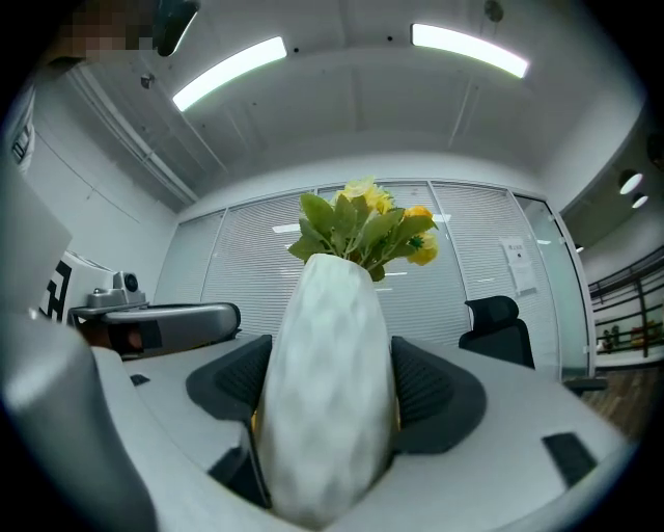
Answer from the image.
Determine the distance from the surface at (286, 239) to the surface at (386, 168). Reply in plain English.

In the real scene, the surface at (286, 239) and the surface at (386, 168) are separated by 1.2 m, point to point.

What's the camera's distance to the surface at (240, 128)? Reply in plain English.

Along the camera's viewing axis, the surface at (240, 128) is 1.7 m out.

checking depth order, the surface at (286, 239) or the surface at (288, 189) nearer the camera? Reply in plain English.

Out of the surface at (286, 239) and the surface at (288, 189), closest to the camera is the surface at (286, 239).

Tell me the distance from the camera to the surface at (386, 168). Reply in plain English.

The surface at (386, 168) lies at roughly 1.4 m from the camera.

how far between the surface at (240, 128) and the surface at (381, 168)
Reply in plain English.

distance from the surface at (240, 128) to the surface at (381, 168) is roughly 2.1 m

